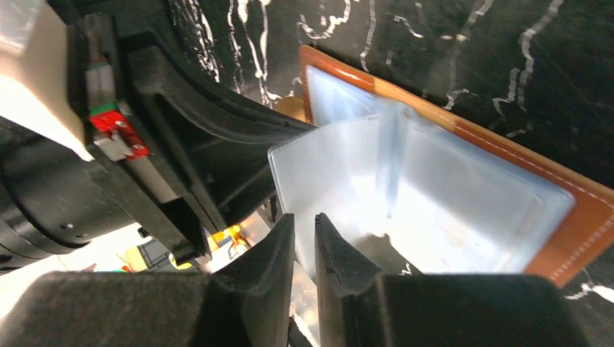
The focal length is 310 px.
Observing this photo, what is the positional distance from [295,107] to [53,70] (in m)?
0.151

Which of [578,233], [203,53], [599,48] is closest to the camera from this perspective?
[599,48]

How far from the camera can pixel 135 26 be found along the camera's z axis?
11.3 centimetres

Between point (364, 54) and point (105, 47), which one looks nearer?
point (105, 47)

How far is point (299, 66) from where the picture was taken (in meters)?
0.197

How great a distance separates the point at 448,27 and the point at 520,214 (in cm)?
7.2

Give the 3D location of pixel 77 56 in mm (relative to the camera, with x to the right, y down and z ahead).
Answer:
(-75, -40, 102)

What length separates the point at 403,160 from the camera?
0.149m

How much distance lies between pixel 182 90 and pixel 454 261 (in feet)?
0.474

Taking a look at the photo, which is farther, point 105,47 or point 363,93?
point 363,93

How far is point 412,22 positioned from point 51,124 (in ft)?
0.401

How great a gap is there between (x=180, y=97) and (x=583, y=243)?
143mm

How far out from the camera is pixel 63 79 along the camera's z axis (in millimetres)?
90

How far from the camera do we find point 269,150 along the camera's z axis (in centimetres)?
16.0

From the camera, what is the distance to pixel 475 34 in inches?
4.01

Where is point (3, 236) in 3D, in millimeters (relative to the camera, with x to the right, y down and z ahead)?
(-112, 22, 115)

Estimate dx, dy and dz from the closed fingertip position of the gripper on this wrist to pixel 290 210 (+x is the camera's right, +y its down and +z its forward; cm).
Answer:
(-0.7, -0.1, 1.8)

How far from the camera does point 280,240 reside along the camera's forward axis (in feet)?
0.339

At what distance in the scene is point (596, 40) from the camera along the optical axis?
0.079 meters

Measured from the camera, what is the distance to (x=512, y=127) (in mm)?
107

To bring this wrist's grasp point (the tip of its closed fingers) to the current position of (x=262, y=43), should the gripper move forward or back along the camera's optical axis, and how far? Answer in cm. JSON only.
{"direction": "forward", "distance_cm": 7.0}

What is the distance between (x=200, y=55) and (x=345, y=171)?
26.2 centimetres

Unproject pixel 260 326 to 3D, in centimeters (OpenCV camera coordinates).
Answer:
(-0.8, 2.5, 5.3)

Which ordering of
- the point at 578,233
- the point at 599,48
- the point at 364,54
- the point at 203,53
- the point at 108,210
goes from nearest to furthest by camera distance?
the point at 599,48
the point at 578,233
the point at 108,210
the point at 364,54
the point at 203,53

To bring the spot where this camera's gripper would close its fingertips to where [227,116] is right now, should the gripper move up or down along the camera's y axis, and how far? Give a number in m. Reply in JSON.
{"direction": "up", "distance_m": 0.045}

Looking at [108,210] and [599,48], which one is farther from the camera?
[108,210]

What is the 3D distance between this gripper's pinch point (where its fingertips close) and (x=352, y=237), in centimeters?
5.9
